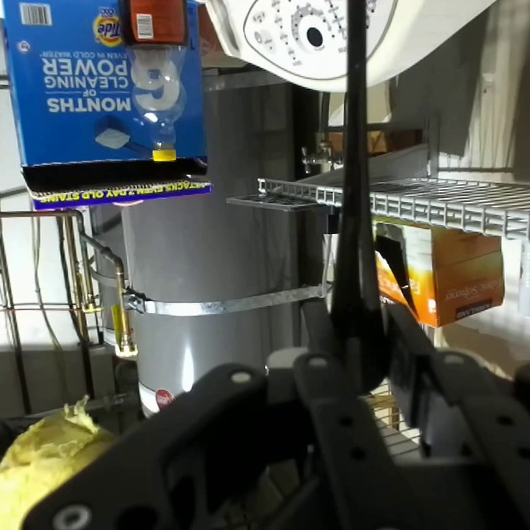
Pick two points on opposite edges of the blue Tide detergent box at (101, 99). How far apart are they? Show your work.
Real size ≈ 29.4 cm
Edges: (12, 105), (202, 93)
Size in the image = √((202 − 12)² + (105 − 93)²) = 190 px
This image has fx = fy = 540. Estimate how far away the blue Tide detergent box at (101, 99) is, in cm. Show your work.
Depth = focal length × real size / size in the image = 540 × 29.4 / 190 = 83.6 cm
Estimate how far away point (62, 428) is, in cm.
186.3
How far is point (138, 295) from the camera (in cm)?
146.6
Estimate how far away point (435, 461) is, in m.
0.096
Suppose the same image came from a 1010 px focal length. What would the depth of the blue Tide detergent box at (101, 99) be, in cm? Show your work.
Depth = focal length × real size / size in the image = 1010 × 29.4 / 190 = 156.3 cm
